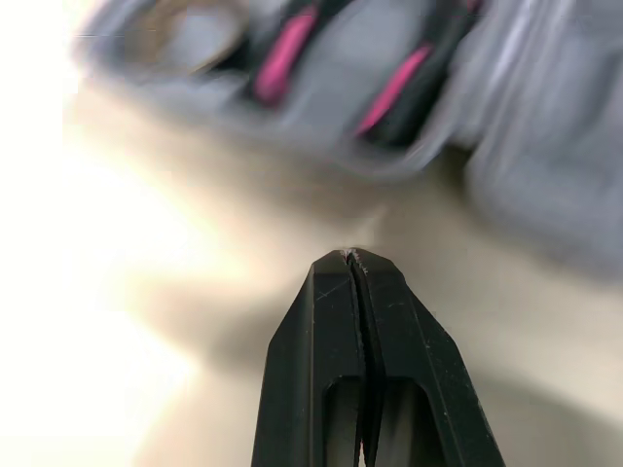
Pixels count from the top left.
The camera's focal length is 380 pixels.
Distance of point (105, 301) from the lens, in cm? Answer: Maybe 11.5 centimetres.
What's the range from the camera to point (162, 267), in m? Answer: The depth is 0.117 metres.
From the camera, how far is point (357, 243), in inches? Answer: About 4.3 inches.
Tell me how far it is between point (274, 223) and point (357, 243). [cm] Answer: I'd say 2.5 centimetres.
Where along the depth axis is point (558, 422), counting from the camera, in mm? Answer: Looks like 91 millimetres.
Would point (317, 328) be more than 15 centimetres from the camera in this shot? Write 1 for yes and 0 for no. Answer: 0
